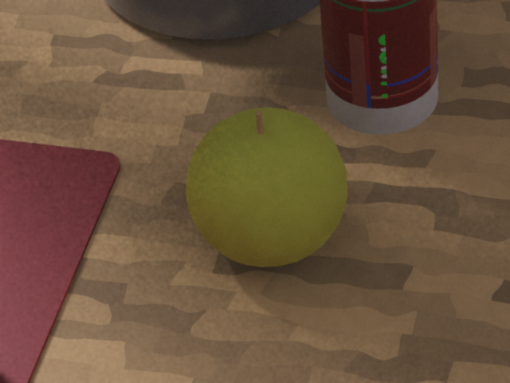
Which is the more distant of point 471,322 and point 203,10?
Point 203,10.

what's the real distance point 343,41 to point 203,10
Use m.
0.091 m.

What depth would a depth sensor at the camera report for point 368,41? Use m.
0.766 m.

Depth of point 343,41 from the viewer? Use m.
0.773 m.

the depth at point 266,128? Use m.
0.723 m.

